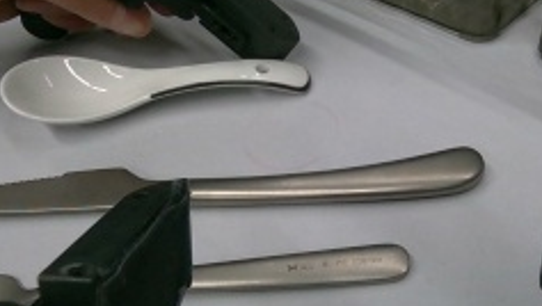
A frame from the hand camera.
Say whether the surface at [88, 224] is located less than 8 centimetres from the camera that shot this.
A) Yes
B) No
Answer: B) No
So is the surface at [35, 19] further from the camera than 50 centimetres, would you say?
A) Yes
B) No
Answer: B) No
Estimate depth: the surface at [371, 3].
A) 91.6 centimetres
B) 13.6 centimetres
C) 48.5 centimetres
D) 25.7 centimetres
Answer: D) 25.7 centimetres
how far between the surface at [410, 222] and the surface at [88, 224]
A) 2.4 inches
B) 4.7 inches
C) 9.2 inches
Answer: B) 4.7 inches
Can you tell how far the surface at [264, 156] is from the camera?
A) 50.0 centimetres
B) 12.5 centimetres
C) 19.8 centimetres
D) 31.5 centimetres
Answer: C) 19.8 centimetres
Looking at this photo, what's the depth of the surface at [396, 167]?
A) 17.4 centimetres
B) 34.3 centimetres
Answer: A) 17.4 centimetres
